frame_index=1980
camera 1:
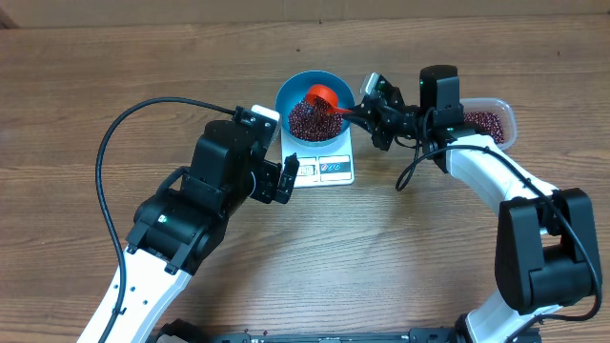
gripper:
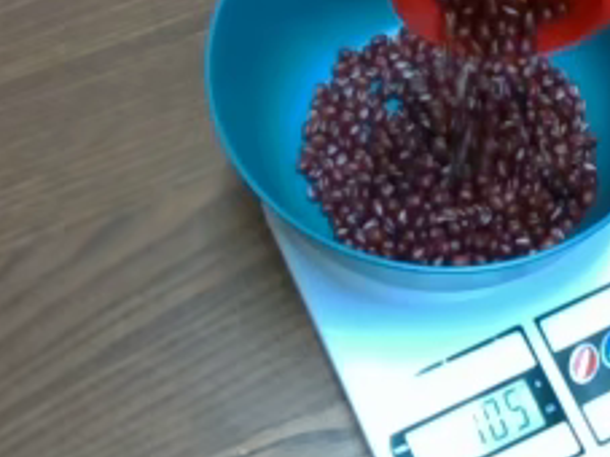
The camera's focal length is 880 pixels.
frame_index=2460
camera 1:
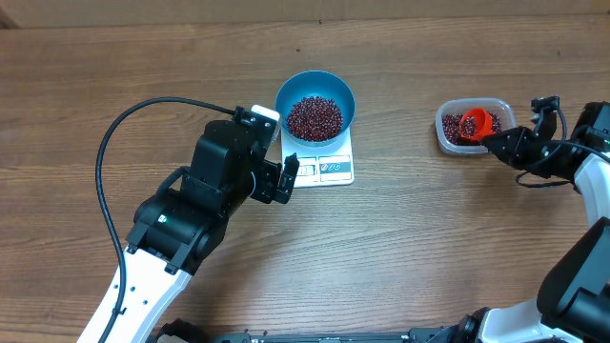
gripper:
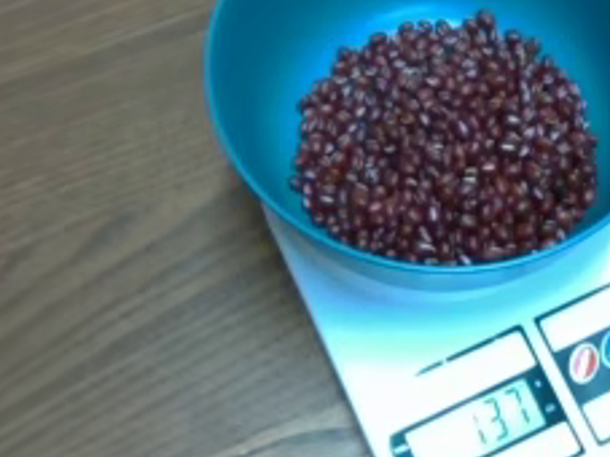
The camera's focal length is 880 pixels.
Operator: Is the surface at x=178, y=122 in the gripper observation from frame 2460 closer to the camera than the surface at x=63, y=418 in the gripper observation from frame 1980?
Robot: No.
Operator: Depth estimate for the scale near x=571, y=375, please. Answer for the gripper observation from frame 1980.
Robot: 33.1 centimeters.
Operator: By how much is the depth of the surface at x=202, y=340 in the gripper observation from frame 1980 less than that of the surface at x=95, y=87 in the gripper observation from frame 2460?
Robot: 6.4 centimeters.
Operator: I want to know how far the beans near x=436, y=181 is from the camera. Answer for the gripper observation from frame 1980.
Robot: 34.1 centimeters.
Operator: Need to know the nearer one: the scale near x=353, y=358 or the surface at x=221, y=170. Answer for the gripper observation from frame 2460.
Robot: The scale near x=353, y=358.
